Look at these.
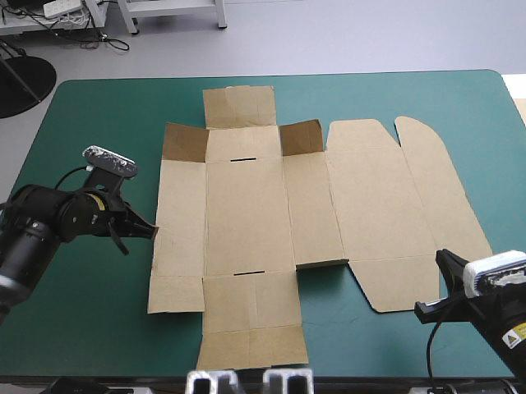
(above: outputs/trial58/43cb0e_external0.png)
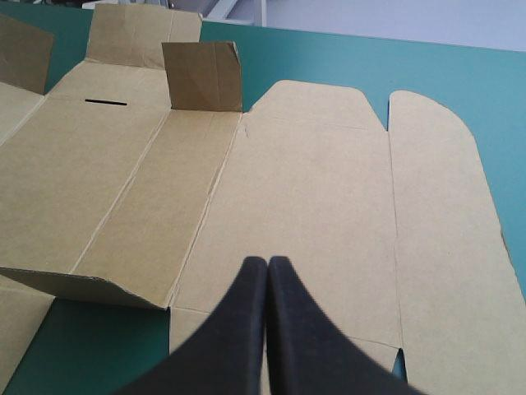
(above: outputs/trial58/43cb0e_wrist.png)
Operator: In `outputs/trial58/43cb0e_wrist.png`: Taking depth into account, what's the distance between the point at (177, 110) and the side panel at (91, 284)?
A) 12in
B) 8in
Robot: A) 12in
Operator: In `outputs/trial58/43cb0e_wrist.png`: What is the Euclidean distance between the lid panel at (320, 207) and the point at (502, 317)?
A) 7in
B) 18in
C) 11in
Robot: A) 7in
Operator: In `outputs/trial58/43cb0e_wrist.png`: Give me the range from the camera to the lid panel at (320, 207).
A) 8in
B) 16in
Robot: B) 16in
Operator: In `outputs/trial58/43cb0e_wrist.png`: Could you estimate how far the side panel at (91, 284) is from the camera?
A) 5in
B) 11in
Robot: B) 11in
